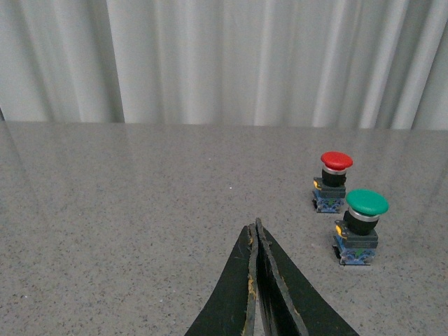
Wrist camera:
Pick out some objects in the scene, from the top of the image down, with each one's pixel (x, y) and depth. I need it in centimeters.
- red push button: [339, 161]; 34.0 cm
- green push button: [367, 202]; 26.5 cm

